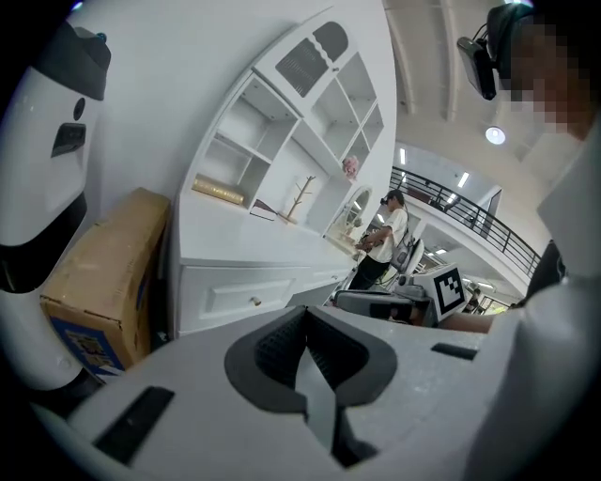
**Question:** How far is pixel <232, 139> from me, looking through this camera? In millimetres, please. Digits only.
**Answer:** 412

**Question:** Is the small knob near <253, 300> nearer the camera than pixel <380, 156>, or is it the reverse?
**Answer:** small knob near <253, 300>

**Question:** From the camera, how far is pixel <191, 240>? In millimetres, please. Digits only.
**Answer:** 233

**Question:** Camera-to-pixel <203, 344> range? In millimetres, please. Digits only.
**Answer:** 53

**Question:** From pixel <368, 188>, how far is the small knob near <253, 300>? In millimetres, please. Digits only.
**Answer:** 1980

